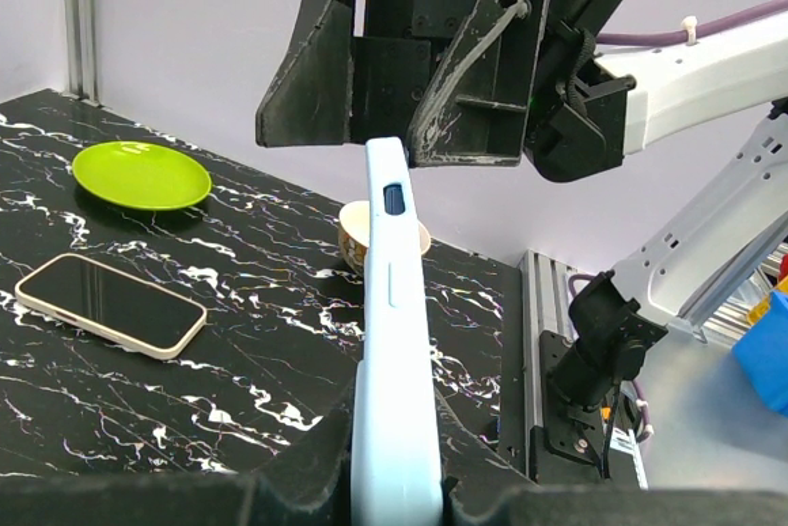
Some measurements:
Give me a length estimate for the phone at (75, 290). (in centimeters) It's 15.5 centimeters long.
